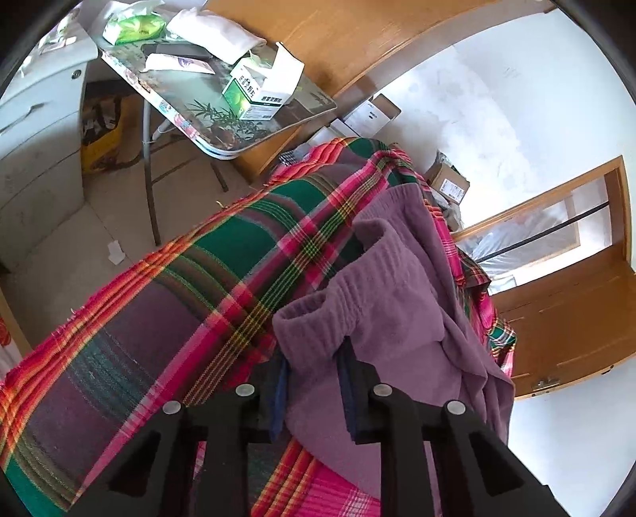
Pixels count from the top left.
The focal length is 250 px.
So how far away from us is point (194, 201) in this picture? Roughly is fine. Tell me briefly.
Point (194, 201) sits about 808 mm away.
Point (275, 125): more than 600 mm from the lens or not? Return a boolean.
False
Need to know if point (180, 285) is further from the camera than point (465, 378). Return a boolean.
False
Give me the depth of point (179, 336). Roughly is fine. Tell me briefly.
Roughly 94 mm from the viewpoint.
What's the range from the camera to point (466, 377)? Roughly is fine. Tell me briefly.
Roughly 254 mm from the viewpoint.
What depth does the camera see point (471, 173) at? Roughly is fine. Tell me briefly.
Roughly 1050 mm from the viewpoint.
